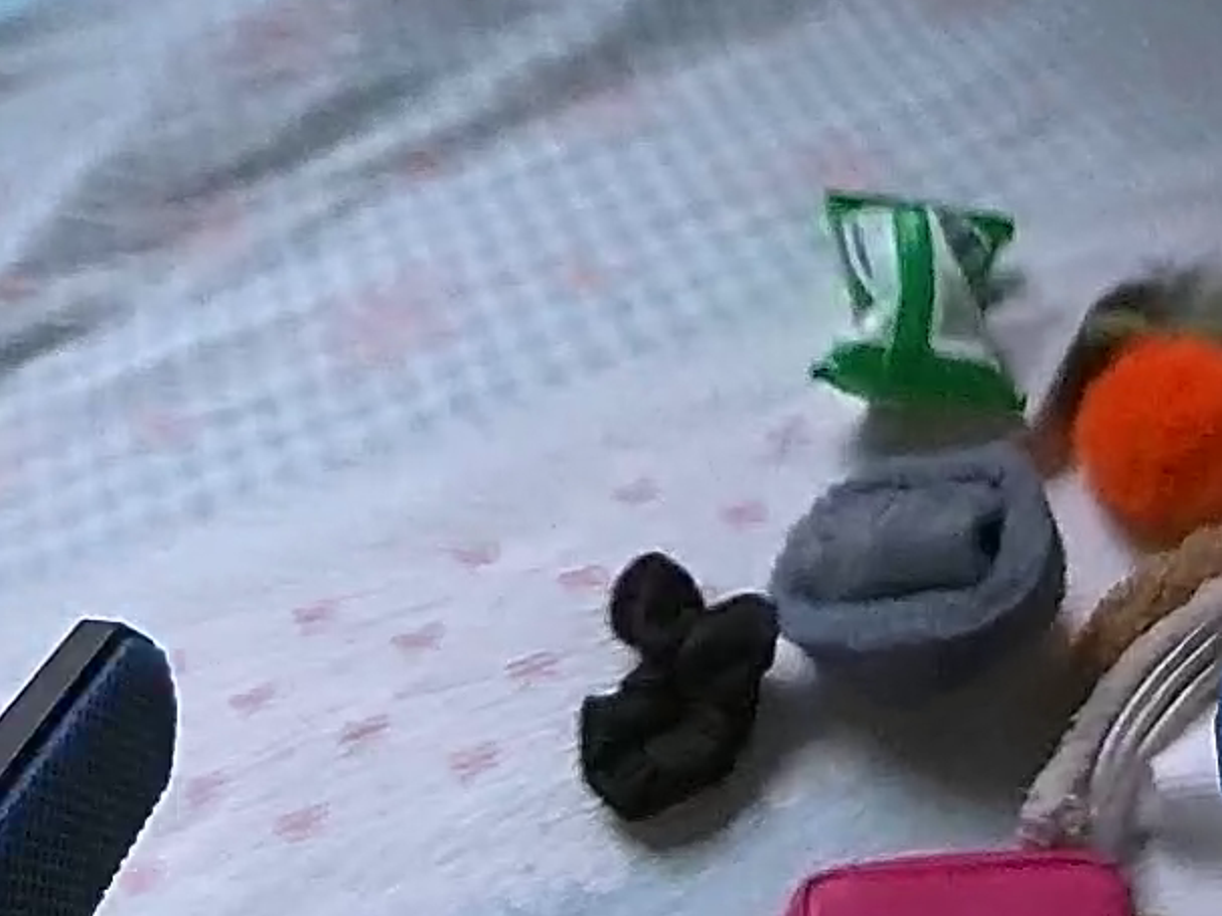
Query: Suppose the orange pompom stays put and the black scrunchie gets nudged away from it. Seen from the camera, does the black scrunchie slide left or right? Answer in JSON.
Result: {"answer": "left"}
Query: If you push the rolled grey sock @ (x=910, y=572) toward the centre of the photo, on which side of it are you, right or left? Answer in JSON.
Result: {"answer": "right"}
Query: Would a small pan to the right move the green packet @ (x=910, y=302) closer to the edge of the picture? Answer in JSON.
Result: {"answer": "no"}
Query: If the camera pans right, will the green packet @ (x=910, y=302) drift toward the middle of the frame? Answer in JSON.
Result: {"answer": "yes"}
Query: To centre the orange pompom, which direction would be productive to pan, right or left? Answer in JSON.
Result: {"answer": "right"}
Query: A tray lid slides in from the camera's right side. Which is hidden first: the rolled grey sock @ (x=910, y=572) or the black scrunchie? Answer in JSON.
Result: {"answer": "the rolled grey sock"}
